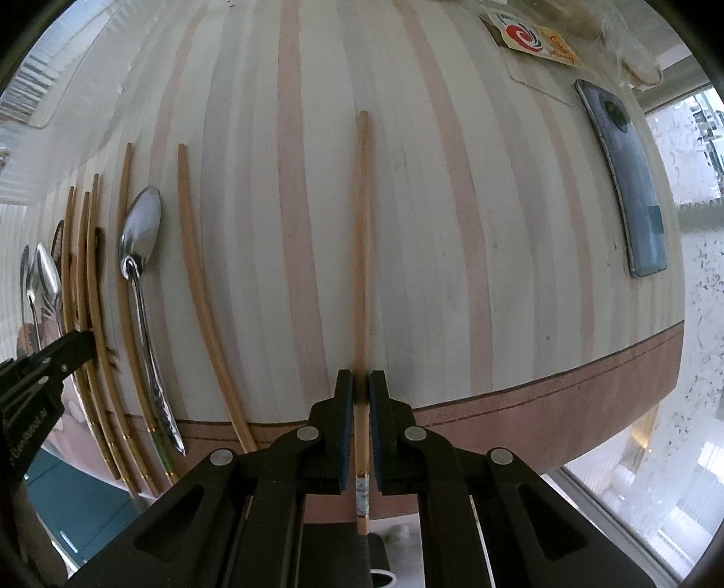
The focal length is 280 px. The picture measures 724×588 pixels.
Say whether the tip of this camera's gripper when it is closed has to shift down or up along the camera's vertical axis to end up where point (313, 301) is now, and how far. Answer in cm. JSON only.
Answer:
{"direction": "up", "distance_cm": 3.9}

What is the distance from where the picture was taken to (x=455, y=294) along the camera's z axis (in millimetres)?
123

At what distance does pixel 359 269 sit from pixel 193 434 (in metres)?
0.127

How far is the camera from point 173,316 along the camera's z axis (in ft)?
0.390

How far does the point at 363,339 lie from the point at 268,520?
87mm

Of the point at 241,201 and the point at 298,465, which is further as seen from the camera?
the point at 241,201

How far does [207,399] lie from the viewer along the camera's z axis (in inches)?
4.81

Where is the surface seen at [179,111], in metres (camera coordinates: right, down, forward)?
(-0.111, -0.119, 0.110)

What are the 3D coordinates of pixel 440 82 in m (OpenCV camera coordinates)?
(0.044, -0.125, 0.114)

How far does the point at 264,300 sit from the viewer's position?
12.0 centimetres

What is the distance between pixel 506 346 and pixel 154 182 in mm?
210

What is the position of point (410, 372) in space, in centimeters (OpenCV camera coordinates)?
(2.2, 3.0, 12.4)

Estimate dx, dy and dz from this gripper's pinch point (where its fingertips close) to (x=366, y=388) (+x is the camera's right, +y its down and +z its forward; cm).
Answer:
(0.1, 0.0, -0.7)

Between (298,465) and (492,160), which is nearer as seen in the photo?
(298,465)

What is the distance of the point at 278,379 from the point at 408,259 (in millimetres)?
80

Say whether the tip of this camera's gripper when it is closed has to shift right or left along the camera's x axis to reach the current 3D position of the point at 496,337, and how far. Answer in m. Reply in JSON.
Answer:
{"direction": "right", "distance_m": 0.065}

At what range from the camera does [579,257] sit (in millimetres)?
123

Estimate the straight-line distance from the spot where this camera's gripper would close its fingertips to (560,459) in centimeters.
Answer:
15.4

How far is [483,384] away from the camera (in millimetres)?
126

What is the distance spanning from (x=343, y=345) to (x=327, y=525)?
118 mm

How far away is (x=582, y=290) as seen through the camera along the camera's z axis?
12.5cm

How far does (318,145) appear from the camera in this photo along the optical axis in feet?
0.379

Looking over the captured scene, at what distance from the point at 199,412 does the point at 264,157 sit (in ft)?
0.442

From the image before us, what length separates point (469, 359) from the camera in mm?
125

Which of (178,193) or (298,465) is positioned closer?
(298,465)
